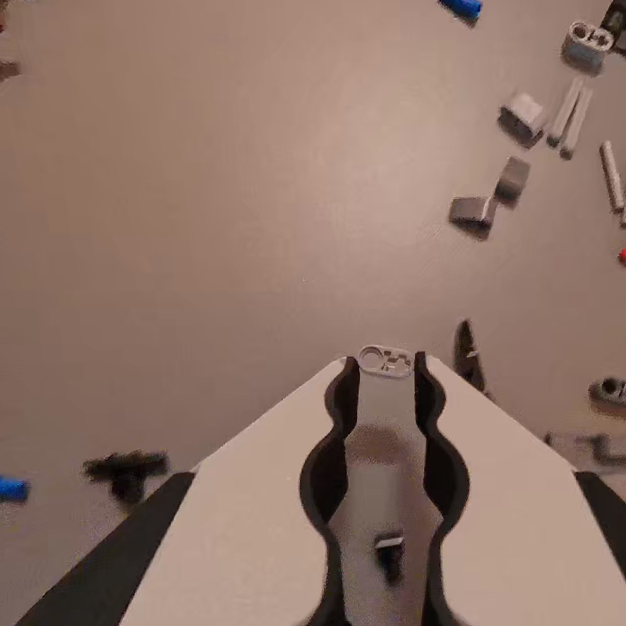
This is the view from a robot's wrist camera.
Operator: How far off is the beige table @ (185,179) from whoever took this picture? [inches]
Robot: 8.2 inches
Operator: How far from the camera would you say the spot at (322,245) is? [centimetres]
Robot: 19.9 centimetres
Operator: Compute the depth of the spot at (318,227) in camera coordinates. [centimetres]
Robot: 20.1 centimetres
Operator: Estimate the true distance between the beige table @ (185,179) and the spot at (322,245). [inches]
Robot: 2.0 inches
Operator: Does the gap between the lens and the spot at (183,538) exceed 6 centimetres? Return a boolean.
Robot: true
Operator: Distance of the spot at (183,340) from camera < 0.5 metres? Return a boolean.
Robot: true
